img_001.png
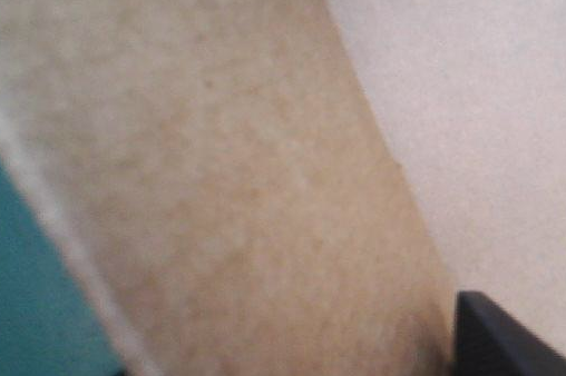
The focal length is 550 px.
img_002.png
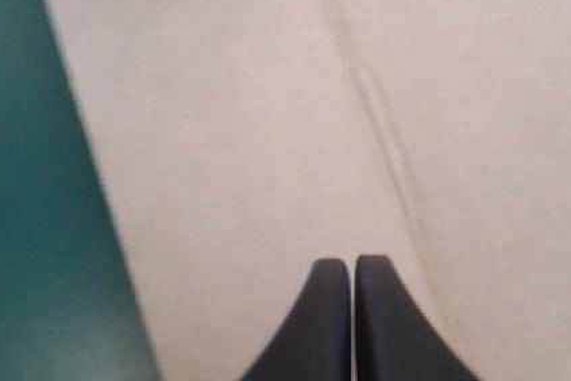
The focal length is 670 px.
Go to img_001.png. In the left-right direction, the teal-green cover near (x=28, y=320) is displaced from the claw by 95 mm left.
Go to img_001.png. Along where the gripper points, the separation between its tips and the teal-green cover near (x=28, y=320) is 44 mm.
